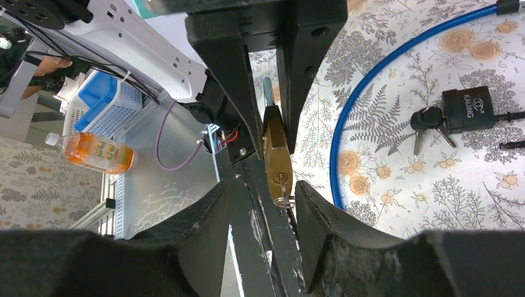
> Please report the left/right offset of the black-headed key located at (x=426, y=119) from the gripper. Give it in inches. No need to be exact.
Approximately 9 in right.
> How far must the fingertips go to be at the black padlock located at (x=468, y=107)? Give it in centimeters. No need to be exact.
Distance is 31 cm.
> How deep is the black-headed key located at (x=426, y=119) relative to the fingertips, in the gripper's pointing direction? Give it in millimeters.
About 180 mm, forward only.
